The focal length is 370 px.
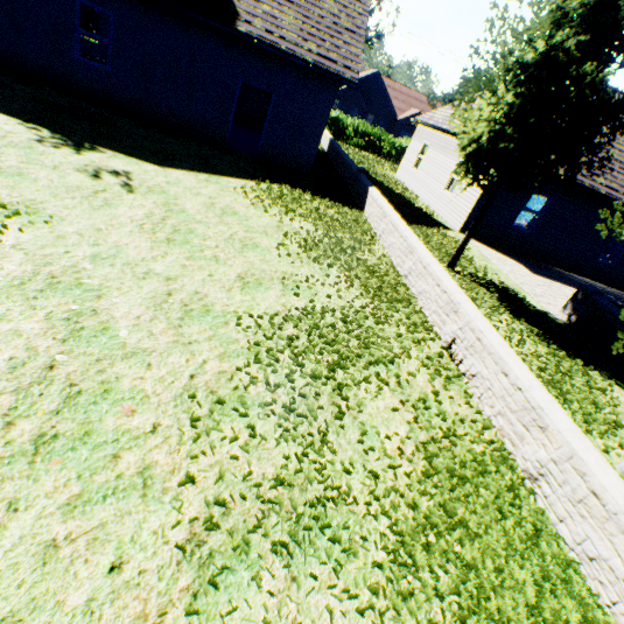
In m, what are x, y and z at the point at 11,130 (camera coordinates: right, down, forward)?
(-6.15, -3.72, 7.72)

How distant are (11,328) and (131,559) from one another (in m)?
2.52

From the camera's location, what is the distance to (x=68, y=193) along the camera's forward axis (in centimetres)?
630

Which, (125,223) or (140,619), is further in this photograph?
(125,223)

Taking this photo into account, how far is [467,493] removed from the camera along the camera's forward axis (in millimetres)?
3790

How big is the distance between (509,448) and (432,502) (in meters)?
1.65

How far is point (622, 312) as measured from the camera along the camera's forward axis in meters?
4.84

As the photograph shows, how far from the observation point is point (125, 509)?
8.65 feet

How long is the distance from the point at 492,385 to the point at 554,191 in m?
14.0

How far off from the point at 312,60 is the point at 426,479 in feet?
42.6

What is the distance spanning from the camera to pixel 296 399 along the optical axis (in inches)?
163

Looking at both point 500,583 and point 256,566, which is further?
point 500,583

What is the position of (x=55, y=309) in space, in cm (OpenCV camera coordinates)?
(-272, -3, 399)

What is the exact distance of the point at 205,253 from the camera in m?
6.24

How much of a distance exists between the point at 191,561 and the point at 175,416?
123 cm

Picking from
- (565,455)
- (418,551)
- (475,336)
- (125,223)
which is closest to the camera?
(418,551)

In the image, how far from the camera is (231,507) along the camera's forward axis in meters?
2.87

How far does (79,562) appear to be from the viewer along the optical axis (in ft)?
7.55

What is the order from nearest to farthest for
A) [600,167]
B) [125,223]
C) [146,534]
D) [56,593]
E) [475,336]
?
[56,593] < [146,534] < [475,336] < [125,223] < [600,167]

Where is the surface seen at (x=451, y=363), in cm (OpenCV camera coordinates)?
(230, 84, 608)

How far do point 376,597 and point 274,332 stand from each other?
3.05m

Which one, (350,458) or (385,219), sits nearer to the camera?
(350,458)

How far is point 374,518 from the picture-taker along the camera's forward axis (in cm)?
323
